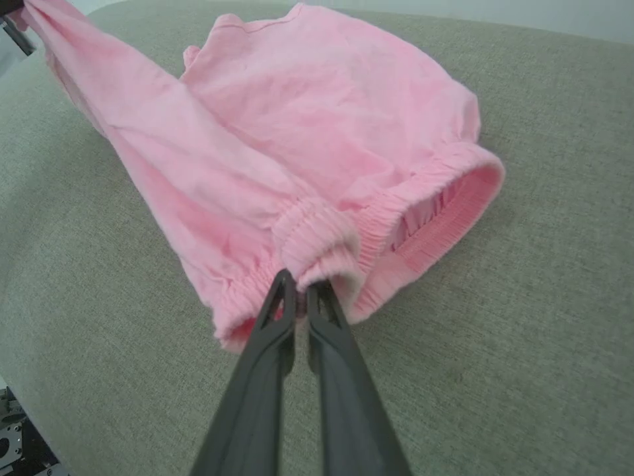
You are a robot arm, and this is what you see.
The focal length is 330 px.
[request] Work out how far the garment at (317, 106) is from pixel (551, 93).
[reply] About 169 mm, straight-line.
[request] Does the garment at (317, 106) or pixel (615, 355) sit farther from the camera?
[reply] The garment at (317, 106), I'd say.
[request] Is the camera closer to pixel (474, 57) than to pixel (563, 360)?
[reply] no
[request] Not the pixel distance, the real one: how far is pixel (474, 57) from pixel (34, 66)?
[reply] About 539 mm apart.
[request] Estimate how far from the lens pixel (34, 66) is.
[reply] The depth is 408 mm.
[request] Is pixel (416, 246) located more distant from the camera compared to pixel (551, 93)?
[reply] no
[request] What's the as-the-crow-flies distance from pixel (563, 360) to pixel (604, 302)?
[reply] Approximately 37 mm.
